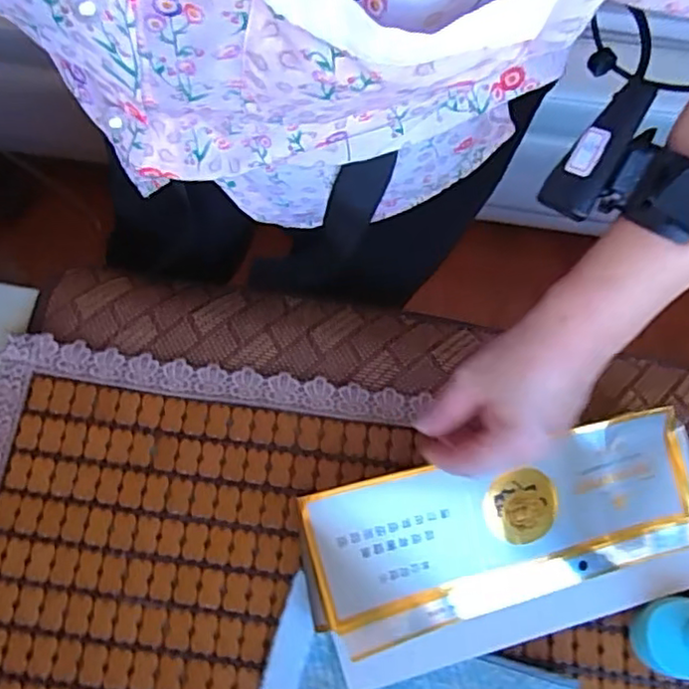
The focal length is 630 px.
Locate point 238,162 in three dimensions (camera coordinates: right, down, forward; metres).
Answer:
(-0.055, -0.093, 0.326)

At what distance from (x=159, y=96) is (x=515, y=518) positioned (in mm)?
354

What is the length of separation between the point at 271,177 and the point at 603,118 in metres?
0.188

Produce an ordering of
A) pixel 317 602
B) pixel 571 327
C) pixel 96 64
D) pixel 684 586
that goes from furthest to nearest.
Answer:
pixel 684 586, pixel 317 602, pixel 571 327, pixel 96 64

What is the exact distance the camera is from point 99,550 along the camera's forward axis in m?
0.452

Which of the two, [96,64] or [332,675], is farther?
[332,675]

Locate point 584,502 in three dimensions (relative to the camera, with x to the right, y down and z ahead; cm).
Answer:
(17.2, 11.5, 46.6)

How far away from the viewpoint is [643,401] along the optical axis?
0.537m

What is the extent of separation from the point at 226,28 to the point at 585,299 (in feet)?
0.712

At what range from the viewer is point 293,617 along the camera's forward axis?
44.1 cm

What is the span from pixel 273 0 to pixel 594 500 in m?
0.401

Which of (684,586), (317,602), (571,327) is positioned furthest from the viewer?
(684,586)

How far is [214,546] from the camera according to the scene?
1.512 feet

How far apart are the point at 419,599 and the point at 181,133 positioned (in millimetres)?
329

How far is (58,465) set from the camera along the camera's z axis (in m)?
0.473

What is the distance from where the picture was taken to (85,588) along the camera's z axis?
442 millimetres

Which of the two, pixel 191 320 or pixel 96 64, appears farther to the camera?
pixel 191 320

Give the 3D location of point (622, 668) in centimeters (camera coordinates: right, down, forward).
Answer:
(19.6, 23.0, 45.4)

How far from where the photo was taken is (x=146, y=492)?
470 mm

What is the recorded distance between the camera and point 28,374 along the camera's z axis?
0.494 metres

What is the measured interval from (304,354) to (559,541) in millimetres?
238

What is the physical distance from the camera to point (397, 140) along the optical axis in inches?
14.28

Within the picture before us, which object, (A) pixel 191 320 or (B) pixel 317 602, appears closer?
(B) pixel 317 602
